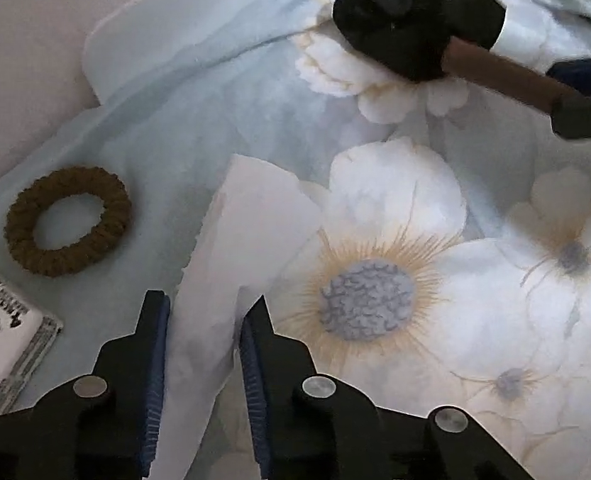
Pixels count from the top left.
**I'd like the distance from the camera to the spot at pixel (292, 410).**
Approx. 79 mm.

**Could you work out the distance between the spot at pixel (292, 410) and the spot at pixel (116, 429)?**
Approx. 33 mm.

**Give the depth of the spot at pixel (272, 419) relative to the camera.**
Approx. 76 mm.

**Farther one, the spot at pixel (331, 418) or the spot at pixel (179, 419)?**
The spot at pixel (179, 419).

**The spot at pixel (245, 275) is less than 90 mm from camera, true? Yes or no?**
No.

